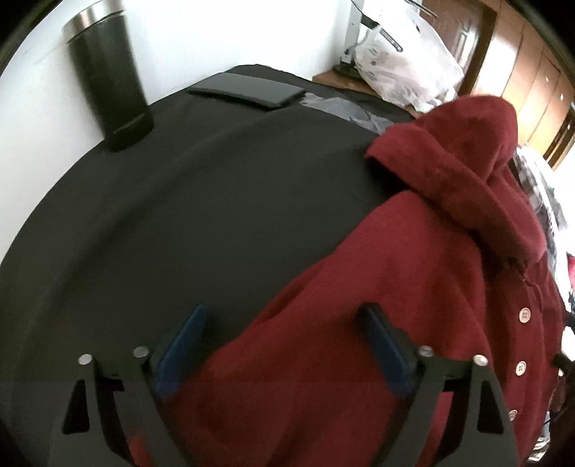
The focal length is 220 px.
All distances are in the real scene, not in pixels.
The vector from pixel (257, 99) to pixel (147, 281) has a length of 8.7 inches.
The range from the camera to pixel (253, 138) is 7.0 inches.
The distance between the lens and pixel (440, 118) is 4.8 inches.
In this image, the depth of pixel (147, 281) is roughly 4.5 inches.
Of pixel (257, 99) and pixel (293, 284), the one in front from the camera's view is pixel (293, 284).
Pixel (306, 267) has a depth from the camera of 4.9 inches.
